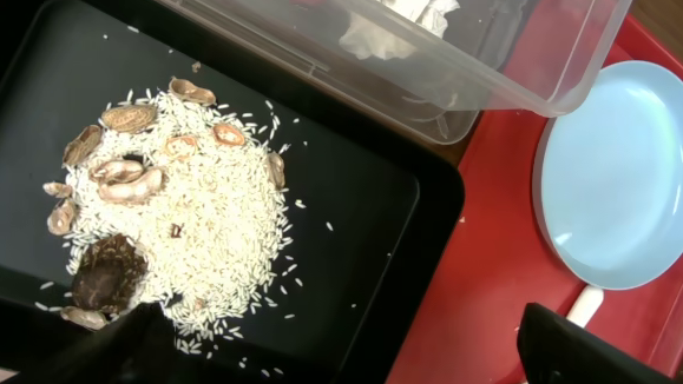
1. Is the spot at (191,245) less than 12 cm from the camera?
No.
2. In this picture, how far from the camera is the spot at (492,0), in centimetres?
Roughly 27 cm.
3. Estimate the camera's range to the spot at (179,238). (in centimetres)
It's 23 cm away.
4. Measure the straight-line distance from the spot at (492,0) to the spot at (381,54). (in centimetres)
roughly 12 cm
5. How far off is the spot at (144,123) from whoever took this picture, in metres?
About 0.22 m from the camera.
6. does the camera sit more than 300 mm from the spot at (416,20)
No.
